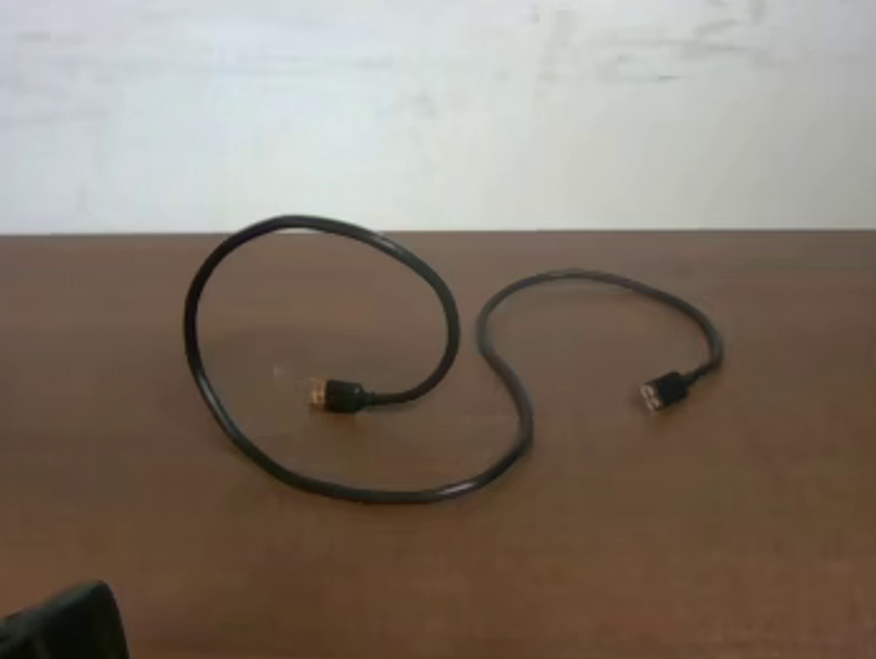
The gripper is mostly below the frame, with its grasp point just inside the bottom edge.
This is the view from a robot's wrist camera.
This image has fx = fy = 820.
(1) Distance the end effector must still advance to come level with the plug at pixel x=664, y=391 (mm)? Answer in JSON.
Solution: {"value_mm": 303}
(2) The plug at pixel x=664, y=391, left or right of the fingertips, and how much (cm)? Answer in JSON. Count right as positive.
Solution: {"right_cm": 7}
